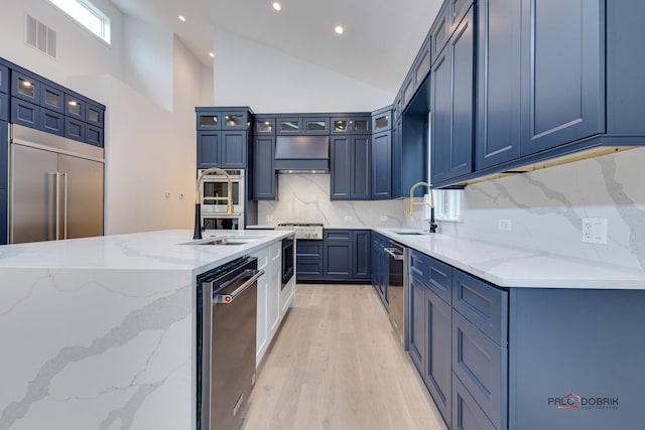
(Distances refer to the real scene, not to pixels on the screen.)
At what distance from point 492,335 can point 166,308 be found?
114cm

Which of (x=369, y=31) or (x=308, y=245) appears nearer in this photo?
(x=369, y=31)

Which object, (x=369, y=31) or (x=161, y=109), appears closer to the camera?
(x=369, y=31)

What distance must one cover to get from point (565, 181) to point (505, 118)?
42 centimetres

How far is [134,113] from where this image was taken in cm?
489

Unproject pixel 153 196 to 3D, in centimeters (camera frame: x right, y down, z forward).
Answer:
(-313, -34, 544)

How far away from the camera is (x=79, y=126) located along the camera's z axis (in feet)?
12.8

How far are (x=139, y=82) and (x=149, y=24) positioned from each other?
3.72 feet

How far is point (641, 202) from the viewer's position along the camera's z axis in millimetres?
1076

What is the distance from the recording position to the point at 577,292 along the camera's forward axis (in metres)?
0.92

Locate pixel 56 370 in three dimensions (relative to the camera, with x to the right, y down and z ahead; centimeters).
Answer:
(-96, 56, 106)

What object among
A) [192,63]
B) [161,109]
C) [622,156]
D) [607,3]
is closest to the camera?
[607,3]

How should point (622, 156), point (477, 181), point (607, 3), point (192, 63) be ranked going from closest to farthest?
point (607, 3)
point (622, 156)
point (477, 181)
point (192, 63)

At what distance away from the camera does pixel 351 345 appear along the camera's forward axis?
98.8 inches

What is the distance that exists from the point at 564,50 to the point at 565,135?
30 centimetres

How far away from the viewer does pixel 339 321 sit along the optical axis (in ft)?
10.1

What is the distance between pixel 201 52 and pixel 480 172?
286 inches

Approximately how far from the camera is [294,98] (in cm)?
530

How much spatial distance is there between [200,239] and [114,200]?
3.30 m

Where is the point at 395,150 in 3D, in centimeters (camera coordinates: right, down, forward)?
(104, -91, 416)

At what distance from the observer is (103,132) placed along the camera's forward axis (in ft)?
14.1

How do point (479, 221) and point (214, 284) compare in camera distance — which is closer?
point (214, 284)

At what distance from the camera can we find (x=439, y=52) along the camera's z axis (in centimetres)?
226
